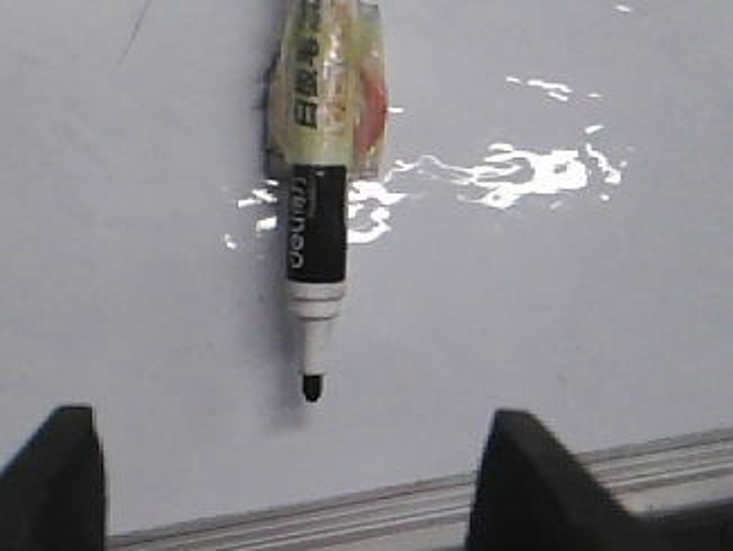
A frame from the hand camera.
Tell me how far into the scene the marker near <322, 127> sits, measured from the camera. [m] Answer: about 0.24 m
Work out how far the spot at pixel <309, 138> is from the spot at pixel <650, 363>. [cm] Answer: about 12 cm
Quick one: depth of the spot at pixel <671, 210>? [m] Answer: about 0.30 m
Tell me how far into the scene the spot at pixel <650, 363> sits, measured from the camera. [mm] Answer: about 299 mm
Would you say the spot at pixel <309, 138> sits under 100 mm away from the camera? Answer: no
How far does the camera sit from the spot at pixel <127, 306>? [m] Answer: about 0.26 m
